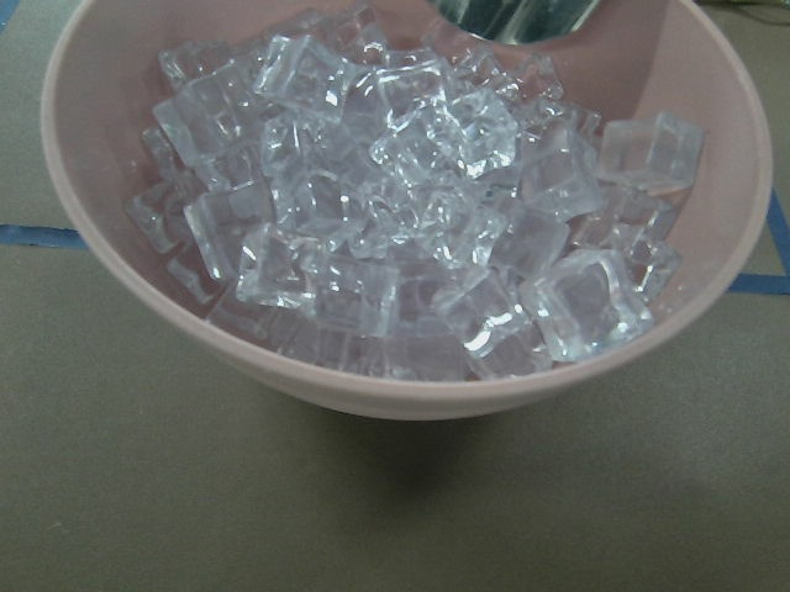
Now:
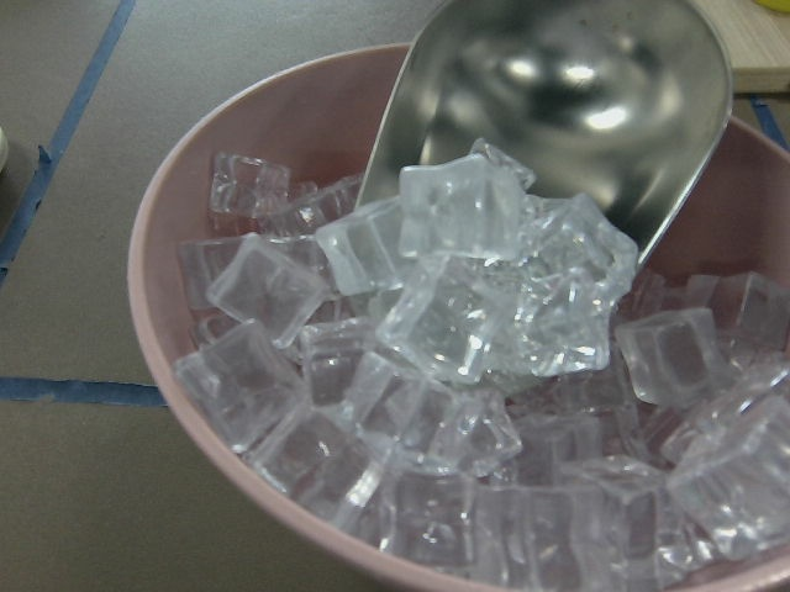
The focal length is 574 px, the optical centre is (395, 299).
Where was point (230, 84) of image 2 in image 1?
out of view
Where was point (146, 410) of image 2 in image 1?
[80, 251]
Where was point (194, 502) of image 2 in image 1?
[124, 330]
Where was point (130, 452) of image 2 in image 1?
[63, 286]
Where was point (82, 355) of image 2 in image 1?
[18, 203]
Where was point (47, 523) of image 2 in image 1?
out of view
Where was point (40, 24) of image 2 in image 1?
out of view
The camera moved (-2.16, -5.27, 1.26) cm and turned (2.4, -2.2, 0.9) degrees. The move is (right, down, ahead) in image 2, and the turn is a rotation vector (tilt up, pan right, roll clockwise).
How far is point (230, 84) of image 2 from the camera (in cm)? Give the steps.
Match in image 1: out of view, so can't triangulate
Depth ≈ 34.1 cm
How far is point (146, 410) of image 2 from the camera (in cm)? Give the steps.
Match in image 1: (80, 251)
Lens distortion: small
Corrected for the turn = (80, 251) rotated by (-2.4, 2.2, -0.9) degrees = (108, 281)
Disparity in y = 281 - 410 = -129 px
Pixels from centre = 281 - 299 = -18 px
Depth = (focal length · move down - pixels from centre · move ahead) / disparity = (574 · (-5.27) - (-18) · 1.26) / (-129) = (-3024.98 - (-22.68)) / (-129) = -3002.3 / (-129) = 23.3 cm
